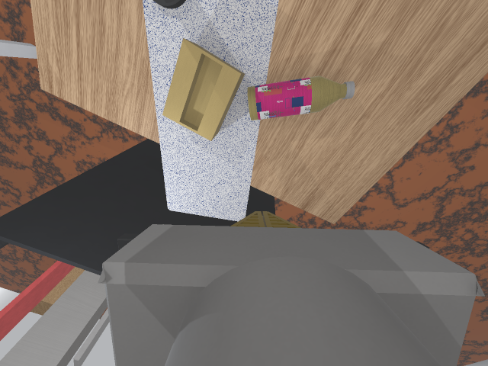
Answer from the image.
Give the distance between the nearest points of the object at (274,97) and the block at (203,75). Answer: 1.9 cm.
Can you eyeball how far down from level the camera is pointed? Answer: 59°.
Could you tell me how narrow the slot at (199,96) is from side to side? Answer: 4.1 cm.
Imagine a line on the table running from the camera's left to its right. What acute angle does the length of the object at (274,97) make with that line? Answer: 8°.
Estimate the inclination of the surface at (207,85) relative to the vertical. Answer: 90°.
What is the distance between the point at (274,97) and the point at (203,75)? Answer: 14.5 cm.
